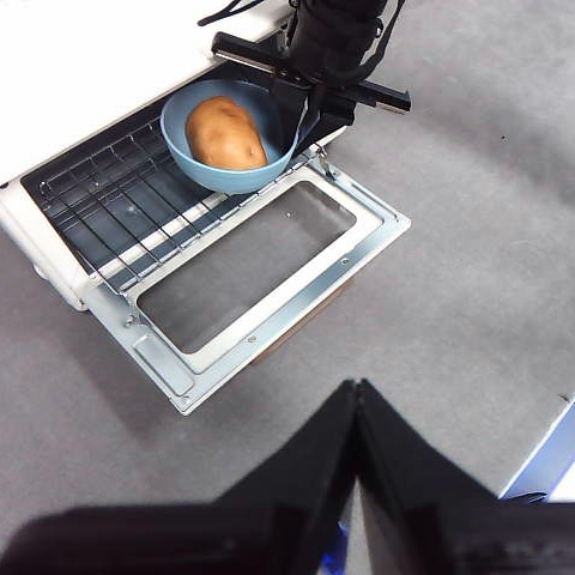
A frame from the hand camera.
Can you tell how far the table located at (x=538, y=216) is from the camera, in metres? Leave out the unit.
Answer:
0.634
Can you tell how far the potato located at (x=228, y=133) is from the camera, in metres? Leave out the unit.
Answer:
0.501
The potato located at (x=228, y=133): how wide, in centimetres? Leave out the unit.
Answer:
6.5
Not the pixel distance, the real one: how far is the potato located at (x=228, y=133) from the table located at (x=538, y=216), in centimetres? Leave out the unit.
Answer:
36.0
